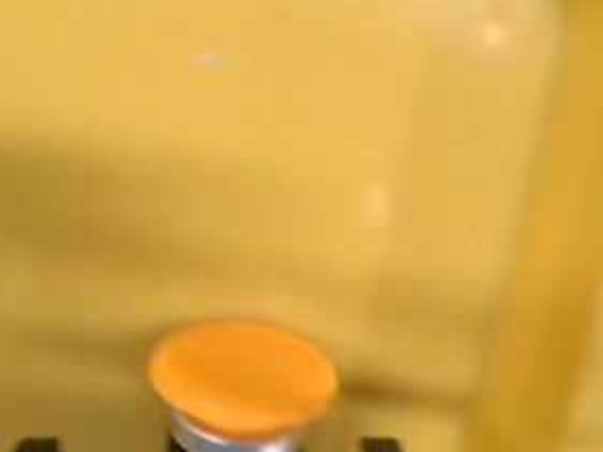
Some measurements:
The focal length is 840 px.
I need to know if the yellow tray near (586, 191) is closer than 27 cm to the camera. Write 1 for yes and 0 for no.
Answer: 1
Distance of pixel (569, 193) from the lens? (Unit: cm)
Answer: 18.5 cm
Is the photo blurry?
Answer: Yes, the photo is blurry.
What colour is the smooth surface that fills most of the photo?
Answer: The surface is yellow.
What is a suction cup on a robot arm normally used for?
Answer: Picking up and holding objects.
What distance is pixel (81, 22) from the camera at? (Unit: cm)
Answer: 17.7 cm
